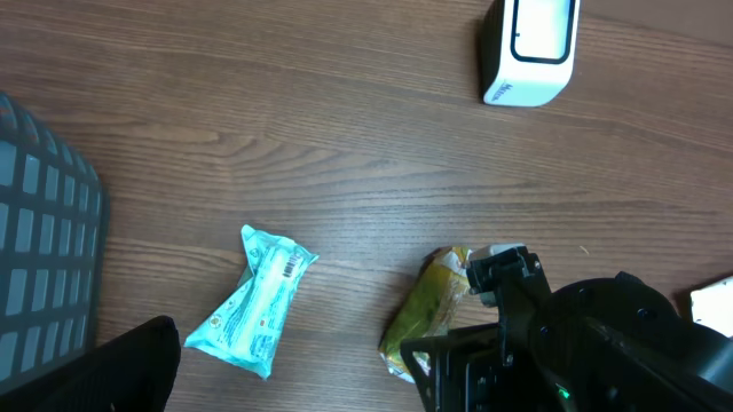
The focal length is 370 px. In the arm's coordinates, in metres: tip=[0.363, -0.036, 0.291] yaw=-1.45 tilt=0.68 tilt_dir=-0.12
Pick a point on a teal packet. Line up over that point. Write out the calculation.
Teal packet: at (237, 335)
Going straight down, the gripper lands at: (312, 296)
Gap right in the image ≈ -0.068 m
Gap up in the image ≈ -0.034 m
Image right, in the arm's axes = (cos(yaw), sin(yaw)) = (cos(-1.45), sin(-1.45)) = (0.121, -0.993)
Image up, in the arm's axes = (-sin(yaw), cos(yaw)) = (0.993, 0.121)
Move = gap right · image right + gap up · image up = -0.068 · (0.121, -0.993) + (-0.034) · (0.993, 0.121) = (-0.042, 0.063) m
Target = tip + move = (0.363, -0.036) + (-0.042, 0.063) = (0.321, 0.027) m
Distance to move = √((-0.042)² + 0.063²) = 0.076 m
Already lined up (within 0.02 m)? 0.076 ≥ 0.02, so no
